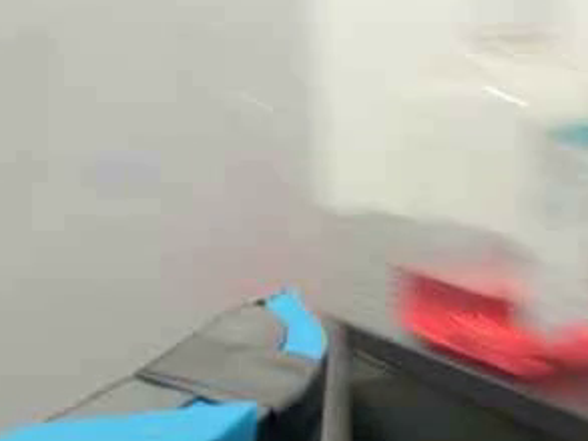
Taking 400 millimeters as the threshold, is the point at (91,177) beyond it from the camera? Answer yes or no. No
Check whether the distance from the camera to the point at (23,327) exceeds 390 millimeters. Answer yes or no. No
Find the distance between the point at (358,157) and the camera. 1240 millimeters
